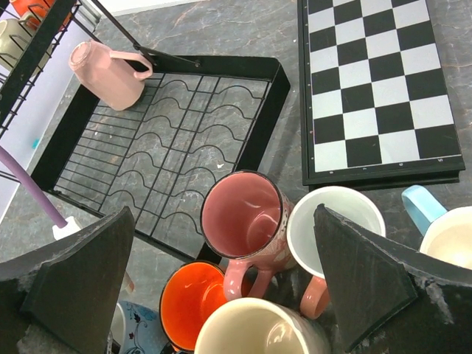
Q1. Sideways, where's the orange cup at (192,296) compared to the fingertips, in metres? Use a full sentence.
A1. The left-right offset of the orange cup at (192,296) with respect to the end effector is 0.038 m left.

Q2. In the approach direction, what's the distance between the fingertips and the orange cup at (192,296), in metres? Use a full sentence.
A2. The orange cup at (192,296) lies ahead of the gripper tips, along the gripper axis, by 0.043 m.

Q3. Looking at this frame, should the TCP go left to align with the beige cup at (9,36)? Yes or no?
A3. Yes.

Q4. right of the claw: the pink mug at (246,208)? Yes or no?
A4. Yes.

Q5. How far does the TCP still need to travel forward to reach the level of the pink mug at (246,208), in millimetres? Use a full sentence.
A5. In the pointing direction, the distance still to close between the jaws and the pink mug at (246,208) is 130 mm.

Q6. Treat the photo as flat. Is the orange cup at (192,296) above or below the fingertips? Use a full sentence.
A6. The orange cup at (192,296) appears below the fingertips in the photo.

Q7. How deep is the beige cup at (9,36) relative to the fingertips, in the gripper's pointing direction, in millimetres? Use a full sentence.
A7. In the pointing direction, the distance still to close between the jaws and the beige cup at (9,36) is 273 mm.

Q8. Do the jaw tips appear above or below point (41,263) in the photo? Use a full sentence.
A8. In the photo, the jaw tips are above point (41,263).

